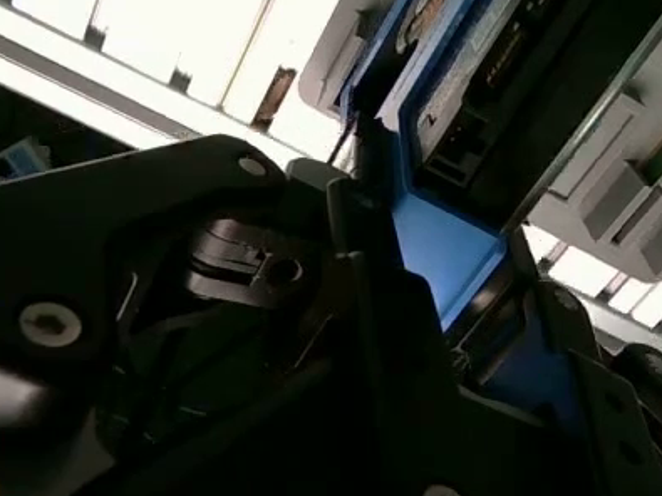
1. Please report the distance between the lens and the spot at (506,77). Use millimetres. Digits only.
121
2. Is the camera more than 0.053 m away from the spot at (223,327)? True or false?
True.
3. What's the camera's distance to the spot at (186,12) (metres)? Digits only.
0.284
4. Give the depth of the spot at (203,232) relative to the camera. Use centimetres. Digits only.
10.4
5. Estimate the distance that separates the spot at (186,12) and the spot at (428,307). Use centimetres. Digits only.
23.1
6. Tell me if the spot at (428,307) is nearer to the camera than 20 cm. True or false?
True.
